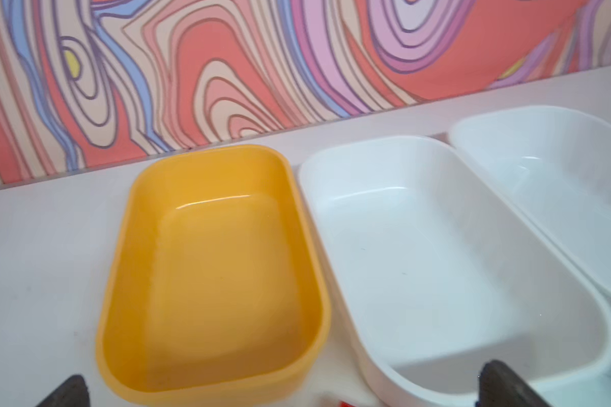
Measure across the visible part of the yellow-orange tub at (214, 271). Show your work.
Actual size ≈ 16.4 cm
Edges: (104, 299), (320, 264)
Size in pixels = √((320 - 104)² + (299 - 264)²) = 219 px
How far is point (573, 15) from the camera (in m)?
0.55
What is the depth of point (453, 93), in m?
0.58
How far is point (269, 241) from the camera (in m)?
0.36
